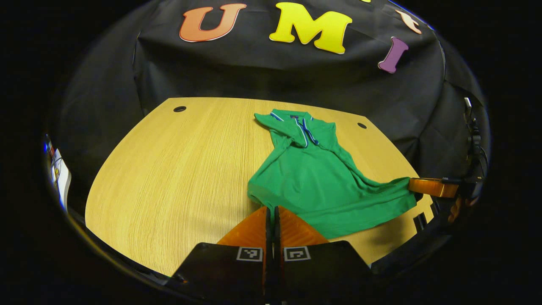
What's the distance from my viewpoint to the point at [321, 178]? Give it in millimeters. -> About 228 millimeters.
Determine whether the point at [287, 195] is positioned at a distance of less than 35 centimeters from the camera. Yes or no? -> Yes.
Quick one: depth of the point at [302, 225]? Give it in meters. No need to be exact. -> About 0.09 meters.
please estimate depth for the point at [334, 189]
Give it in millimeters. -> About 211 millimeters.
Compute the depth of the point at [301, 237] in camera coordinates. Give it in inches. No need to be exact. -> About 3 inches.
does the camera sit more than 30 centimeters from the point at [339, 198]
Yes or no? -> No.
